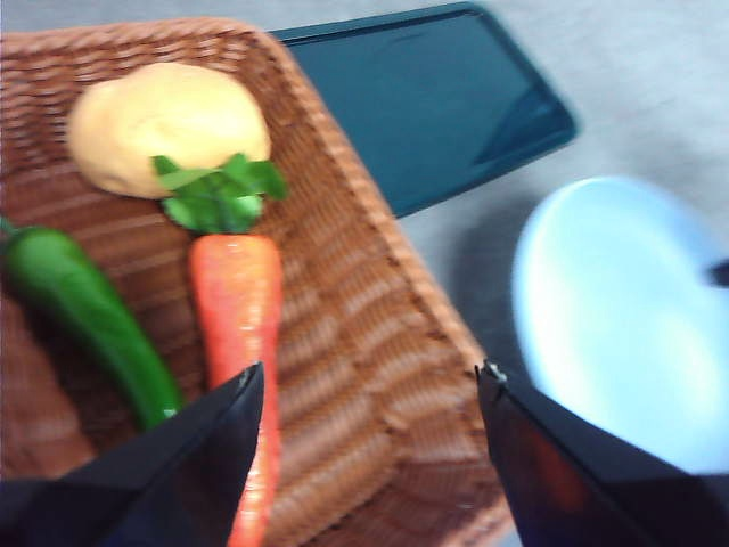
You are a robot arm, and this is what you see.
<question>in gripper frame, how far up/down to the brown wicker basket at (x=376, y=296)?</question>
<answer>You'd move 34 millimeters down.</answer>
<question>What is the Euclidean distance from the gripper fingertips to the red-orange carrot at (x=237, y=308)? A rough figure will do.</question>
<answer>The gap is 123 millimeters.</answer>
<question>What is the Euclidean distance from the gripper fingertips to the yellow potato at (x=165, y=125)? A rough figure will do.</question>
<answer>The gap is 172 millimeters.</answer>
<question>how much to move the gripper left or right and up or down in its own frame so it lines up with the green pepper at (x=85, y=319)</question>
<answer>The gripper should go 121 millimeters left and 23 millimeters down.</answer>
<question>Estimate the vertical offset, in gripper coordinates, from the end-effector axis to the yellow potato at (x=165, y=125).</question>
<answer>You'd move 52 millimeters up.</answer>
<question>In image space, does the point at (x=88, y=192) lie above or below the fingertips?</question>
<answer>In the photo, the point at (x=88, y=192) is above the fingertips.</answer>
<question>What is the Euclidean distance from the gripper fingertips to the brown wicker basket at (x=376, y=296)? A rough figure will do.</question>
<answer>The gap is 139 millimeters.</answer>
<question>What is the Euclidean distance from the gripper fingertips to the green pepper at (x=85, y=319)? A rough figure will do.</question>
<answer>The gap is 149 millimeters.</answer>
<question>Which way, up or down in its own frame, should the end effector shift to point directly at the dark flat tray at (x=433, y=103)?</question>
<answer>You'd move up.</answer>
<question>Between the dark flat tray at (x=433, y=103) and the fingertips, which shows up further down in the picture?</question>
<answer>In the picture, the fingertips appear further down.</answer>
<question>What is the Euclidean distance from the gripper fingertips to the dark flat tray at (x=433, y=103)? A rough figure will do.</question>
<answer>The gap is 325 millimeters.</answer>
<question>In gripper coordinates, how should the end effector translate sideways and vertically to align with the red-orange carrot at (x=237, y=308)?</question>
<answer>Shift 62 millimeters left and 27 millimeters down.</answer>
